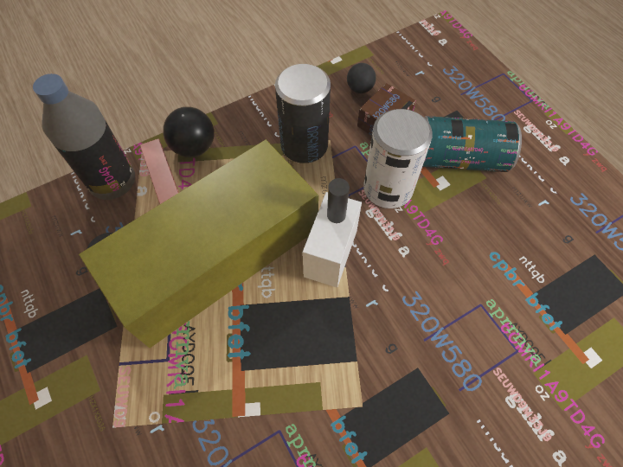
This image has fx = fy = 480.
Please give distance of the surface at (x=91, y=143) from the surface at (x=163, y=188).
108 millimetres
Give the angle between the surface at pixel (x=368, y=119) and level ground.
89 degrees
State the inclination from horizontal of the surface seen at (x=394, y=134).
0 degrees
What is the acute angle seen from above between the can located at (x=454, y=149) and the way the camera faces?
85 degrees
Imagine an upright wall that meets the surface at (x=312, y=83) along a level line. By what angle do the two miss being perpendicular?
0 degrees
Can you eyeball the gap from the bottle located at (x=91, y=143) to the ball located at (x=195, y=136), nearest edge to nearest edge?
54 millimetres
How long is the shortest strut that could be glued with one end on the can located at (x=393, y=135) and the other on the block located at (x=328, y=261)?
45 millimetres
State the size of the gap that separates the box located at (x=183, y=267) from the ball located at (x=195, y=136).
76 millimetres
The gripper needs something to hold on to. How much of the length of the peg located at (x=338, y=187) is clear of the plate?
58 millimetres
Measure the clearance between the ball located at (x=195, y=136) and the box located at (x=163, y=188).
12 millimetres
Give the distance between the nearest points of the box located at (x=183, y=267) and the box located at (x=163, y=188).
38 millimetres
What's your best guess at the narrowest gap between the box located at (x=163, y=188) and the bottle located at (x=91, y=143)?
19 millimetres
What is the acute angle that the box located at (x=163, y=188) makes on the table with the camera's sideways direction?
66 degrees
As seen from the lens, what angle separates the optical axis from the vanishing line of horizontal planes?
63 degrees
